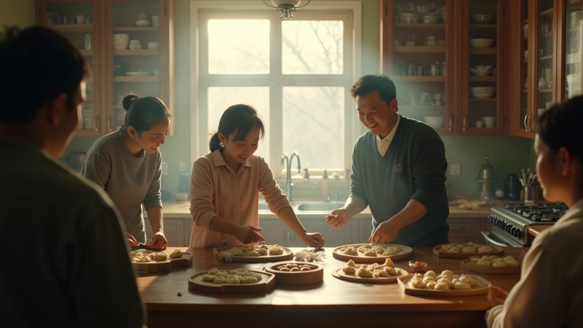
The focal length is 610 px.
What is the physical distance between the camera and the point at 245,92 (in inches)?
201

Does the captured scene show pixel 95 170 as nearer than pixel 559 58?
Yes

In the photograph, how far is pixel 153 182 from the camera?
3155 mm

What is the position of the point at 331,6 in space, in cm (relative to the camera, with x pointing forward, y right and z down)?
(492, 32, -127)

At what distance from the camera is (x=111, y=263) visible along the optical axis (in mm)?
1163

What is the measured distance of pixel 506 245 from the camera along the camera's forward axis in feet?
13.1

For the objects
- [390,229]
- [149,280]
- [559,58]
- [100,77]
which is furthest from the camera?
[100,77]

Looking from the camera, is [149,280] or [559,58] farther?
[559,58]

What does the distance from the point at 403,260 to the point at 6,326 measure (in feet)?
5.90

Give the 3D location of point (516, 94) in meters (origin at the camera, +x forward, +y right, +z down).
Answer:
(4.59, 1.68, -0.52)

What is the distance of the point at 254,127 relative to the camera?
9.23ft

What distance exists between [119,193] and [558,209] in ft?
9.23

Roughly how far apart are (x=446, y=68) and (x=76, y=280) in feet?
13.2

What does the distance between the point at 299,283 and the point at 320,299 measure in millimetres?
203

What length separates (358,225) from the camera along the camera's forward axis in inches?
173

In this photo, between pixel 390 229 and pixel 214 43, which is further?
pixel 214 43

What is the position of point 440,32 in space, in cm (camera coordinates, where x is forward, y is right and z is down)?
(475, 116, -102)

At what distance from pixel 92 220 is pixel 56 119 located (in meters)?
0.23

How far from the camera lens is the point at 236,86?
5.08m

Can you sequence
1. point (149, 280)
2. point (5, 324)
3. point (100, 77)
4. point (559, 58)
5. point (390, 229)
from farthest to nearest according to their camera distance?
1. point (100, 77)
2. point (559, 58)
3. point (390, 229)
4. point (149, 280)
5. point (5, 324)

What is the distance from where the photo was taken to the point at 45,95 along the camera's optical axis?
117 cm

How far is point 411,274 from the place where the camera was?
2.30m

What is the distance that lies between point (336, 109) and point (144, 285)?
3.15 metres
